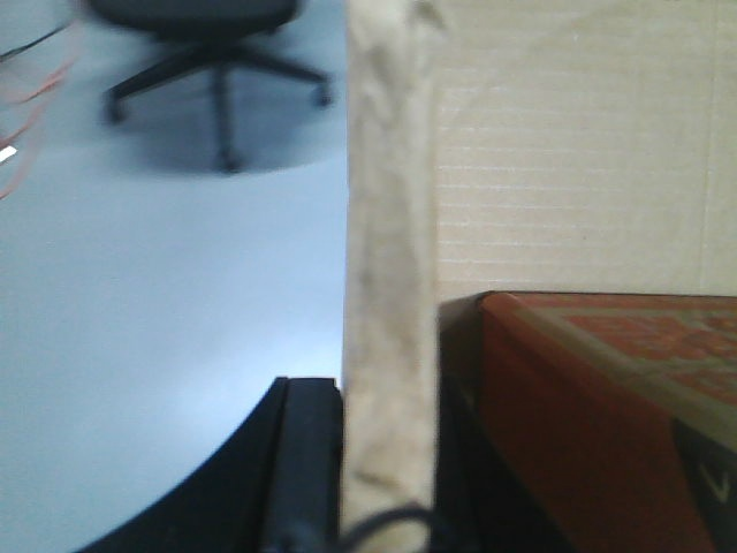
From the lens, the reddish-brown box at (598, 403) is about 5.9 inches away.
The estimated depth of point (229, 523) from the camera is 2.6 inches.
Of point (442, 57) and point (197, 207), nearest the camera position is point (442, 57).
The reddish-brown box at (598, 403) and point (210, 452) are 39.3 inches apart.
